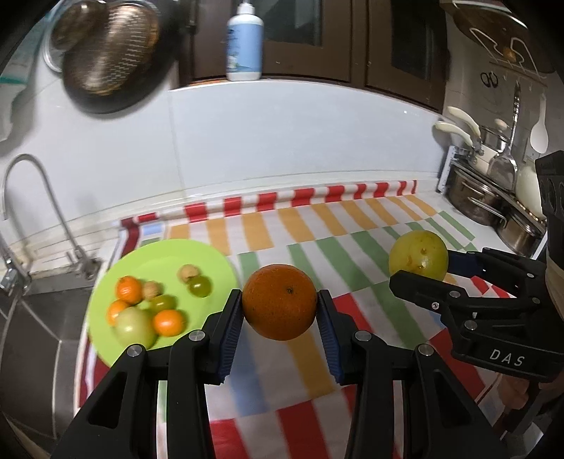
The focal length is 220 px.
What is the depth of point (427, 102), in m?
0.44
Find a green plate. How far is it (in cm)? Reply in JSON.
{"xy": [157, 262], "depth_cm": 29.6}
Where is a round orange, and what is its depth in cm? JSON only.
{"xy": [279, 293], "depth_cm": 9.9}
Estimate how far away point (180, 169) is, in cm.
34.6
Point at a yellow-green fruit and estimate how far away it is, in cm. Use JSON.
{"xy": [420, 252], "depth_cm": 12.3}
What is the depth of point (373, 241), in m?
0.36
